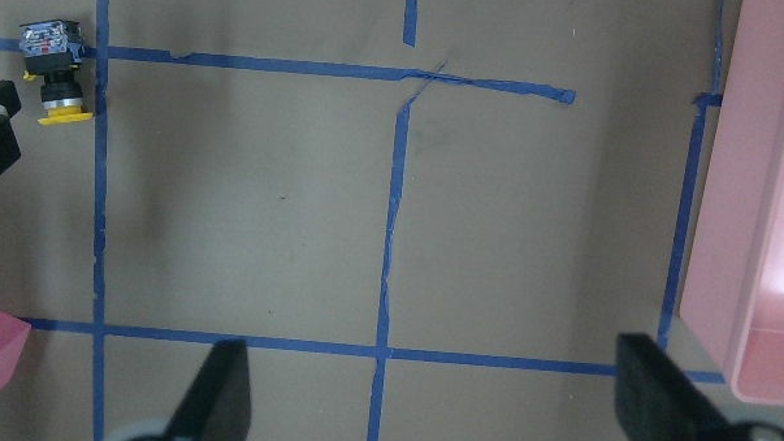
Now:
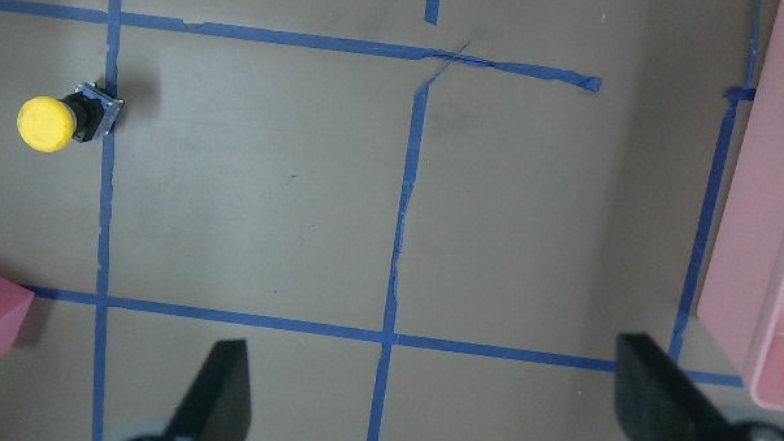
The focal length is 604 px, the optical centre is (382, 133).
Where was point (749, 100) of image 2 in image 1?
[717, 106]
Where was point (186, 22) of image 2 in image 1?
[173, 54]
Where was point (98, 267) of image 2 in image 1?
[93, 296]
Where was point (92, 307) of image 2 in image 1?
[90, 336]
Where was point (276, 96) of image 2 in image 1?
[262, 122]
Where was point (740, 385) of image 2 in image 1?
[722, 382]
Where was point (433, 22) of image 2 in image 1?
[412, 44]
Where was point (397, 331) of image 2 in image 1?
[390, 345]
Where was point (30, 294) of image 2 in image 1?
[27, 326]
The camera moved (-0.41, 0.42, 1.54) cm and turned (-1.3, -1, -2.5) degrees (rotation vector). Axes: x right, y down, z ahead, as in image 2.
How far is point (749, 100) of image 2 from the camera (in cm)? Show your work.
In image 1: (717, 106)
Lens distortion: small
Without the rotation = (717, 106) rotated by (1.3, 1, 2.5) degrees = (732, 107)
Shift in x = 732 - 749 = -17 px
Pixels from centre = 732 - 382 = 350 px
Depth = (focal length * move right - pixels from centre * move ahead) / shift = (604 * (-0.41) - 350 * 1.54) / (-17) = (-247.64 - 539) / (-17) = -786.64 / (-17) = 46.3 cm
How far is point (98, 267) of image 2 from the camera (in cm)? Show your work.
In image 1: (93, 296)
Lens distortion: small
Without the rotation = (93, 296) rotated by (1.3, 1, 2.5) degrees = (101, 268)
Shift in x = 101 - 98 = 3 px, too small to triangulate
Estimated depth ~ 51.0 cm
